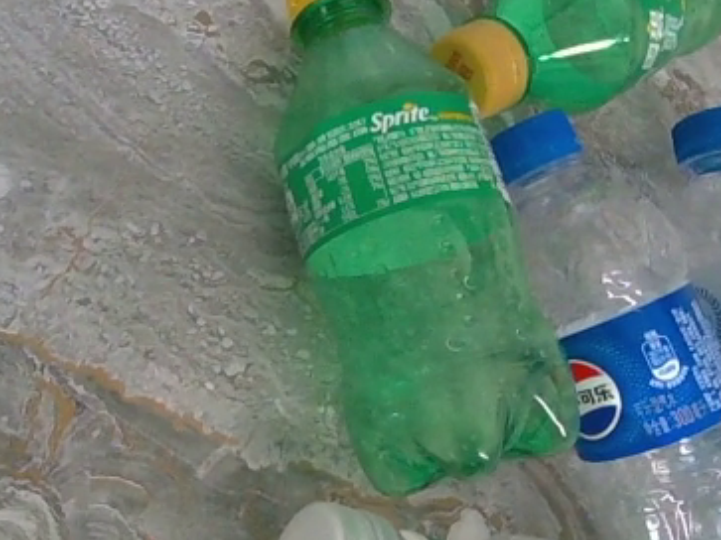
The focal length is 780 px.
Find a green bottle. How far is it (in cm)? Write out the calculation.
Pixel: (410, 269)
Edge pixels: (301, 249), (501, 182)
Size in pixels = sqrt((501 - 301)**2 + (249 - 182)**2) = 211 px
Actual size ~ 5.7 cm
Depth = focal length * actual size / size in pixels = 780 * 5.7 / 211 = 21.1 cm
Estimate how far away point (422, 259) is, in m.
0.197
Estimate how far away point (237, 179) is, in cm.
23.8
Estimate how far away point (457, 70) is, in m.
0.247
